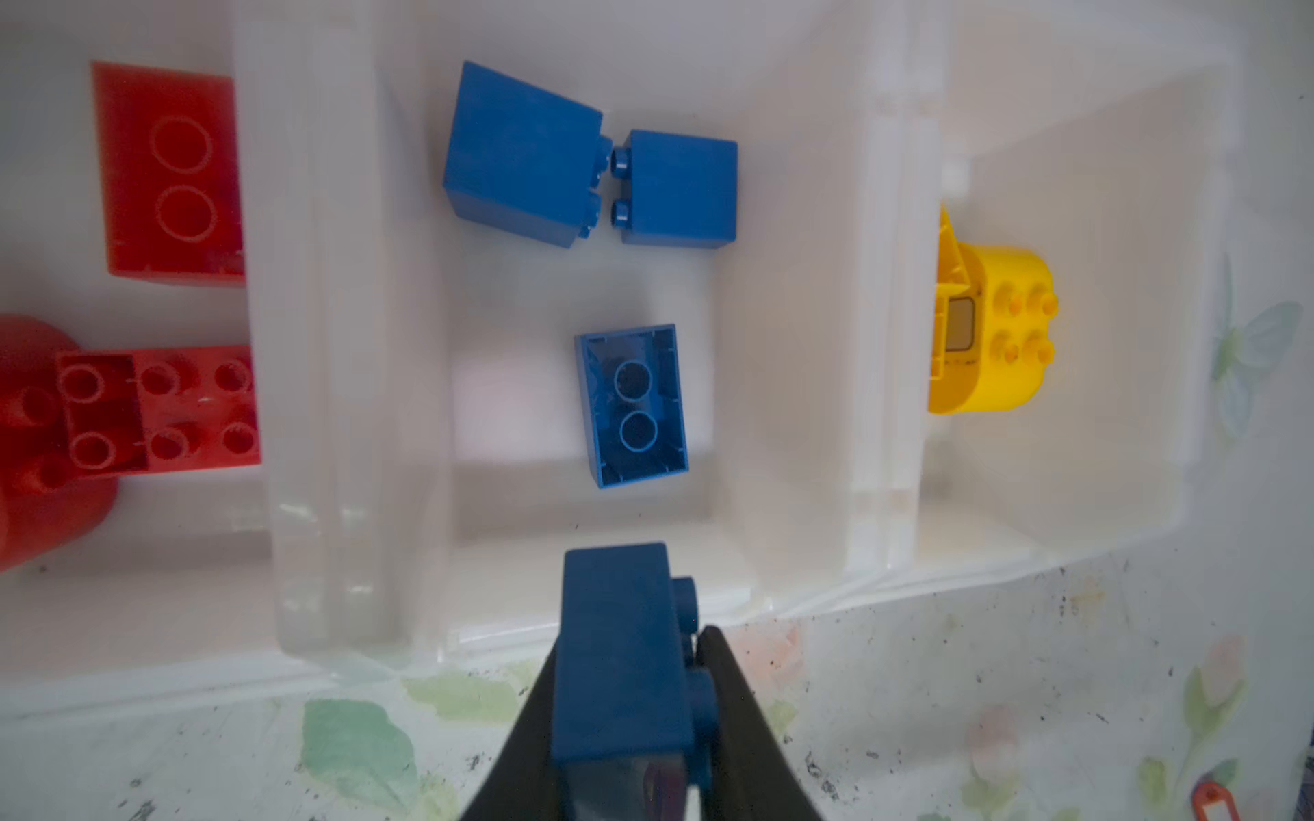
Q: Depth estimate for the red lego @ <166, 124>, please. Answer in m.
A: Somewhere near 0.117 m.
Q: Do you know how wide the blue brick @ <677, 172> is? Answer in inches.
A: I'd say 1.6 in.
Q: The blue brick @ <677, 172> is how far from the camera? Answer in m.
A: It's 0.155 m away.
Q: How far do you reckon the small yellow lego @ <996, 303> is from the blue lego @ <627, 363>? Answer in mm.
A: About 134 mm.
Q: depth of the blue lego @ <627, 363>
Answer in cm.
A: 15.1 cm or so.
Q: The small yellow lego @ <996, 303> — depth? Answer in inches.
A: Close to 6.5 in.
